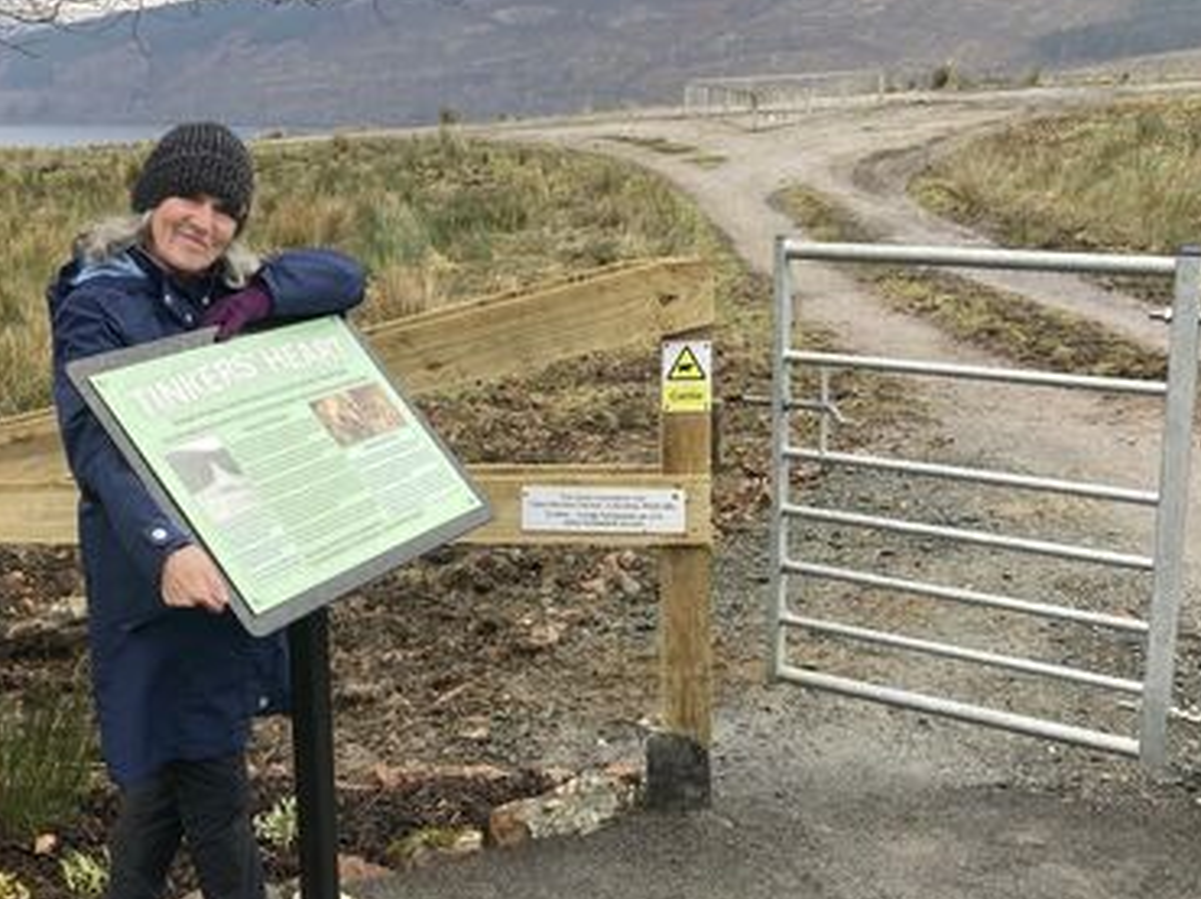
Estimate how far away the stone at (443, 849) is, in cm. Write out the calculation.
Endpoints: (391, 857), (484, 833)
Real span ≈ 25.2 cm
Apparent span = √((484 − 391)² + (857 − 833)²) = 96 px
Focal length ≈ 1590 px
Depth = focal length × real span / apparent span = 1590 × 25.2 / 96 = 417.4 cm
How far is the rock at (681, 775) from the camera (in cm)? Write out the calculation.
Endpoints: (677, 733), (677, 809)
Real span ≈ 20.7 cm
Apparent span = 809 − 733 = 76 px
Depth = focal length × real span / apparent span = 1590 × 20.7 / 76 = 433.1 cm
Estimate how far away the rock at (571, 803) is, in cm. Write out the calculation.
Endpoints: (489, 841), (639, 783)
Real span ≈ 42.9 cm
Apparent span = √((639 − 489)² + (841 − 783)²) = 161 px
Depth = focal length × real span / apparent span = 1590 × 42.9 / 161 = 423.7 cm
